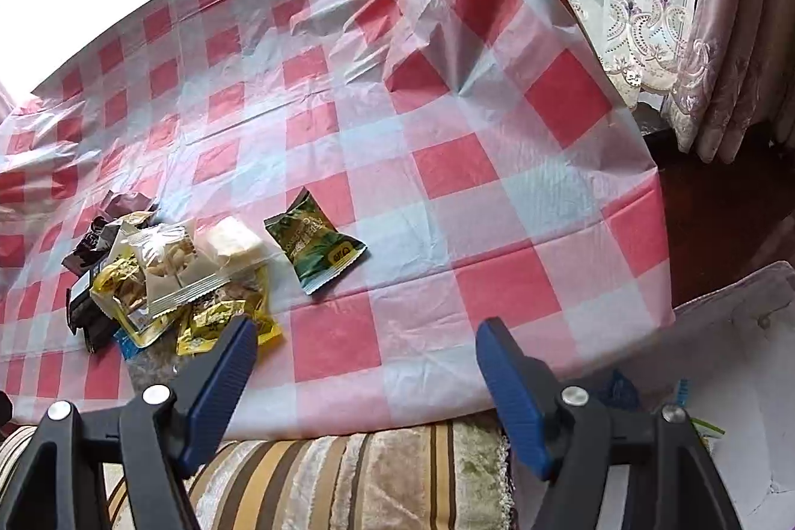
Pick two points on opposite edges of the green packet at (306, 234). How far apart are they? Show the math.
True size ≈ 5.8 cm
Endpoints: (286, 210), (339, 273)
Size in the image = √((339 − 286)² + (273 − 210)²) = 82 px
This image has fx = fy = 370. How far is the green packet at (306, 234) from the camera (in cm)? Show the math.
Distance from the camera = focal length × true size ÷ size in the image = 370 × 5.8 ÷ 82 = 26.2 cm
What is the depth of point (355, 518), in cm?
12.2
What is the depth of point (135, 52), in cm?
48.5
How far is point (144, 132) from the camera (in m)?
0.47
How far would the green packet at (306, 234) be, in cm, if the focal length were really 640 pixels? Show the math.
Distance from the camera = focal length × true size ÷ size in the image = 640 × 5.8 ÷ 82 = 45.3 cm
